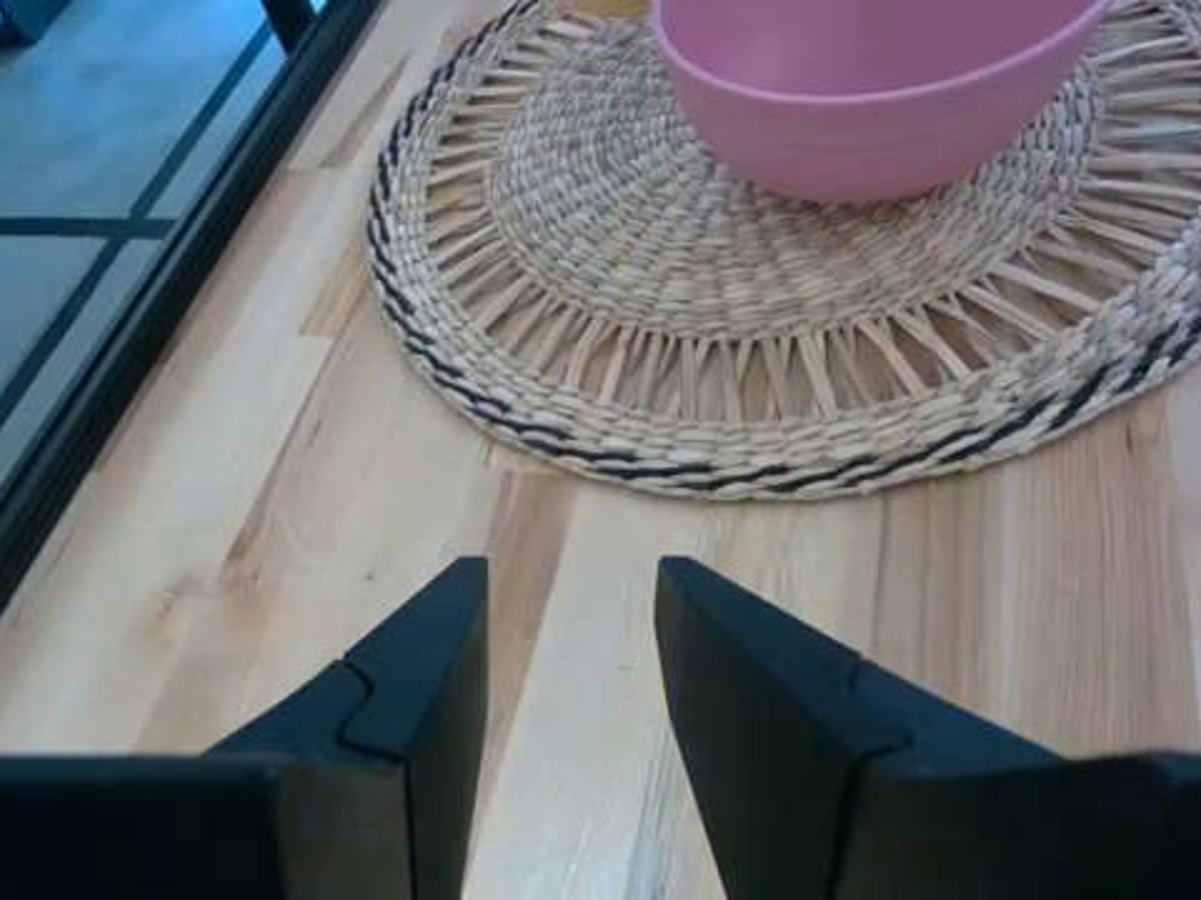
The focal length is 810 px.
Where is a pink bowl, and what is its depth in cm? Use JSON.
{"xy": [861, 126], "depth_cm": 25.3}
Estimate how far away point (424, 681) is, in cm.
7.0
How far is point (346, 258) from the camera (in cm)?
40.1
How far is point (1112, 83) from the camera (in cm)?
32.1
